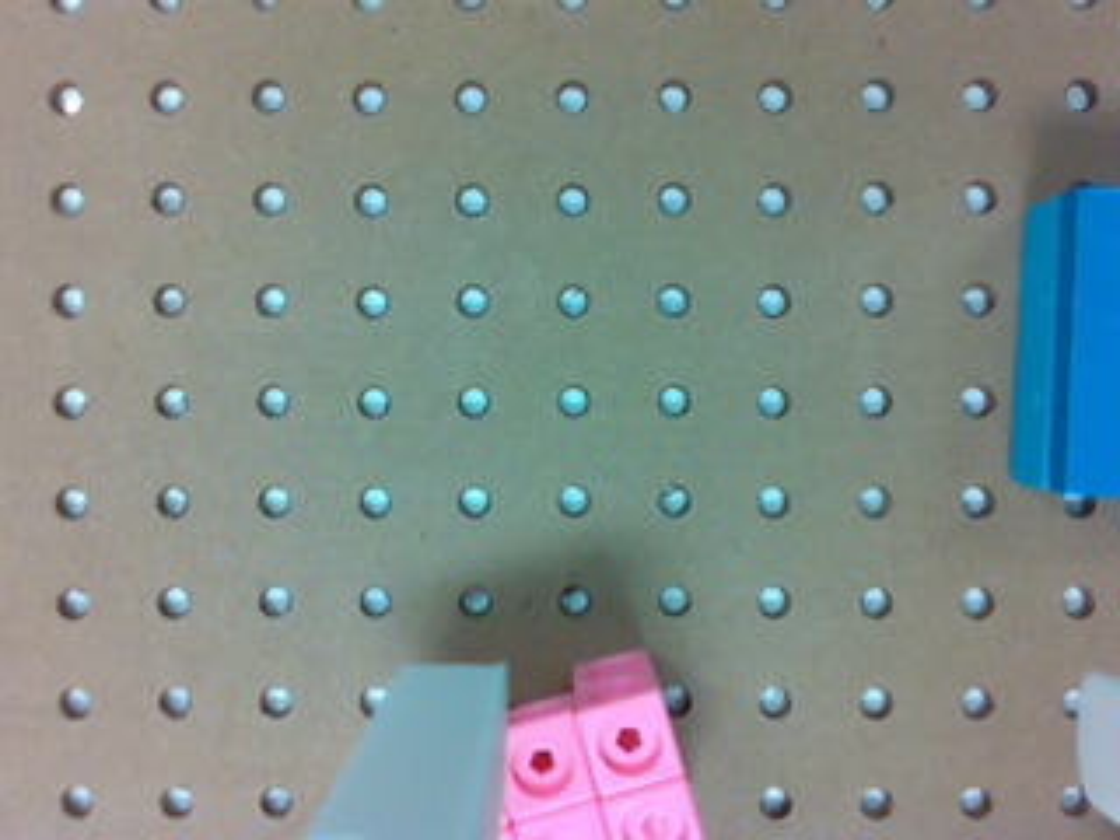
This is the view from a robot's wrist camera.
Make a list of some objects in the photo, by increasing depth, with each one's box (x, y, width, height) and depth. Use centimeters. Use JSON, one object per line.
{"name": "pink plastic block", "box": [504, 693, 91, 143], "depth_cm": 23.7}
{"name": "pink plastic block", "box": [574, 648, 112, 150], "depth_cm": 23.7}
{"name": "blue block", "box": [1012, 186, 108, 311], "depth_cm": 25.0}

